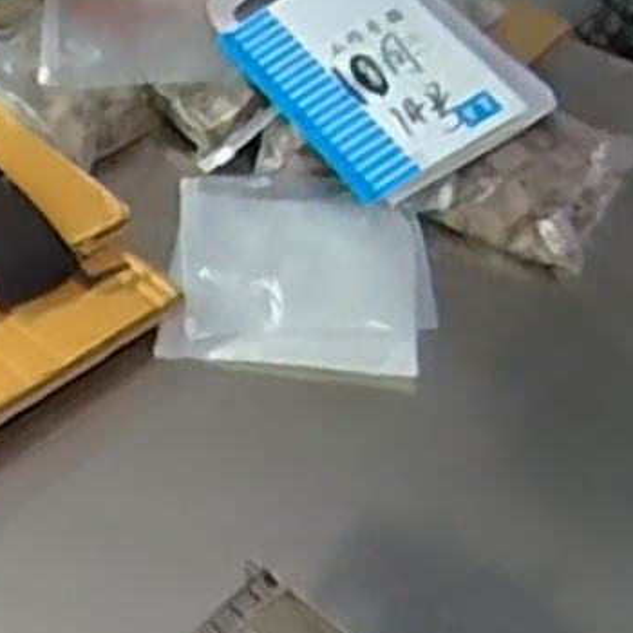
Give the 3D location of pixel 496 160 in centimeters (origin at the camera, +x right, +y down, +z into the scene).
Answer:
(11.5, -10.1, 89.4)

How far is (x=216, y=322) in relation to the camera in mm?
799

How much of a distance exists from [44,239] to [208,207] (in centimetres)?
11.6

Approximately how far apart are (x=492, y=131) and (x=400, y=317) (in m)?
0.162

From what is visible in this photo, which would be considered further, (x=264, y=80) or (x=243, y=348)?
(x=264, y=80)

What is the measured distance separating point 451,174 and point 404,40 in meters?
0.102

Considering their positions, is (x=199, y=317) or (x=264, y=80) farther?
(x=264, y=80)

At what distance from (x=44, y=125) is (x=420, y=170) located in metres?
0.251

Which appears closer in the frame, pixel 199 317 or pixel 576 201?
pixel 199 317

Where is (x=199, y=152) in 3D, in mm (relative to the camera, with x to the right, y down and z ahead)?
(-80, -112, 917)

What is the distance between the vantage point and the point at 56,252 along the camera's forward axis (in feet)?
2.637

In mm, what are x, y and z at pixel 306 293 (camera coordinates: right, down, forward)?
(-6, -14, 818)

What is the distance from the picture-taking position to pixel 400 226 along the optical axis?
0.860 m

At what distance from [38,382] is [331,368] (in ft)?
0.543

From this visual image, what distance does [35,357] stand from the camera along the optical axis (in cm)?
73.6

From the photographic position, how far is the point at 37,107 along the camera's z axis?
896 mm

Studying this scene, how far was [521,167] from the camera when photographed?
89.2cm

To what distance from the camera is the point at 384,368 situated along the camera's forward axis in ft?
2.521

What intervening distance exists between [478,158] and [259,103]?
0.149 metres

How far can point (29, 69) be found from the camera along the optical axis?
36.23 inches

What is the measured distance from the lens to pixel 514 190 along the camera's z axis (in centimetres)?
88.5
